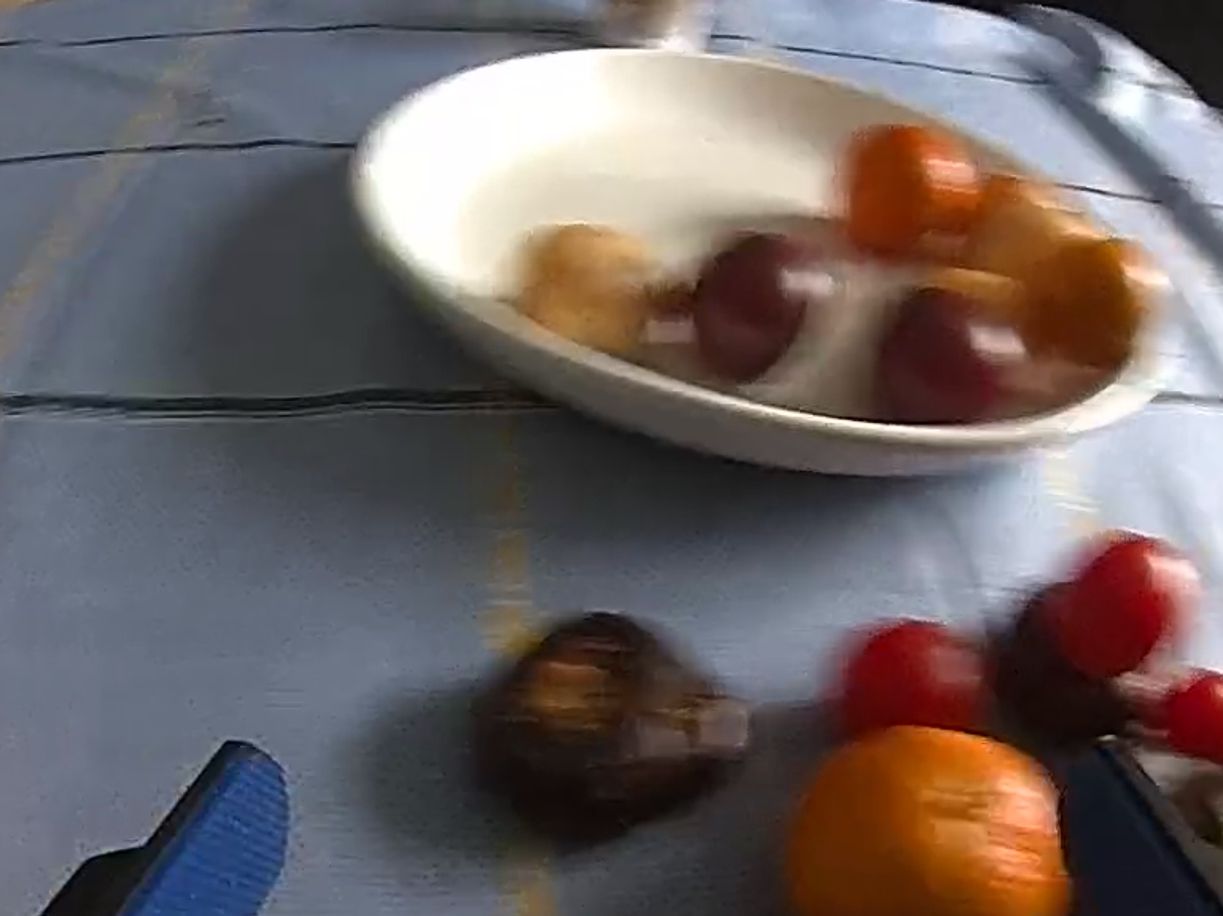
Prompt: In pixel coordinates with the origin at the top-left and y increasing downward, which has the larger y value: the dark brown fruit at (x=601, y=732) or the dark round fruit at (x=760, y=287)?
Response: the dark brown fruit

Prompt: If a cloth is pulled across the picture starting from the right edge, which gets covered first: the dark brown fruit at (x=601, y=732) or the orange at (x=920, y=854)?
Response: the orange

Prompt: Once the picture is rotated 180 degrees, which would have the smaller top-origin y pixel value, the dark round fruit at (x=760, y=287) or the orange at (x=920, y=854)?
Response: the orange

Prompt: Which side of the frame, left or right, would you cut away to lose the orange at (x=920, y=854) while keeping the dark brown fruit at (x=601, y=732)?
Response: right

